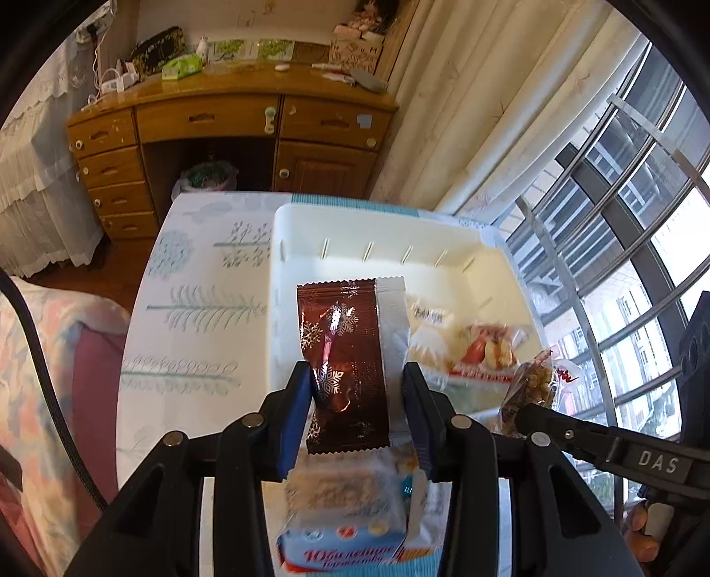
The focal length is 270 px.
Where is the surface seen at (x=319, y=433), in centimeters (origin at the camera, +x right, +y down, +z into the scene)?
(-1.6, 6.0, 11.3)

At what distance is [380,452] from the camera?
228 millimetres

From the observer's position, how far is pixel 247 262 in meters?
0.343

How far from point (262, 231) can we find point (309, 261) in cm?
8.8

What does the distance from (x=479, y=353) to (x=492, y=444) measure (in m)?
0.248

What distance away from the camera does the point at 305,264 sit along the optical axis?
360 millimetres

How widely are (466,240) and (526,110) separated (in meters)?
0.243

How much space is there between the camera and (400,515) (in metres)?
0.179

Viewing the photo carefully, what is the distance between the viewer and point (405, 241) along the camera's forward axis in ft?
1.210

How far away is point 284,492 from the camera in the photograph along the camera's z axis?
0.579 feet

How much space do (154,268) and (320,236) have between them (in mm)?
237

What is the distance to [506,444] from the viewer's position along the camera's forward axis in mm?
69

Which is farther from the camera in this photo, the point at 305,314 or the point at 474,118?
the point at 474,118

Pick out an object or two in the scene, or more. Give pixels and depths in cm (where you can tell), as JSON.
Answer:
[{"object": "blue-and-white biscuit pack", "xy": [351, 546]}, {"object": "white plastic bin", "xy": [377, 222], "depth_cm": 33.2}, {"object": "wooden desk", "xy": [222, 133], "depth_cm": 65.9}, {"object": "red-and-white packet", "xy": [488, 355], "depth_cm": 28.1}, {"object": "cream packet", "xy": [428, 342], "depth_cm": 30.7}, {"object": "pale blue tree-print cloth", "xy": [200, 311], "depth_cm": 29.2}]

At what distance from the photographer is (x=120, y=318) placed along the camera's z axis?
1.398 feet

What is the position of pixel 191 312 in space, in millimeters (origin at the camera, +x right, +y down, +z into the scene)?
(-196, 14, 288)

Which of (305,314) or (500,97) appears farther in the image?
(500,97)

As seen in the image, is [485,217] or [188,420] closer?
[188,420]
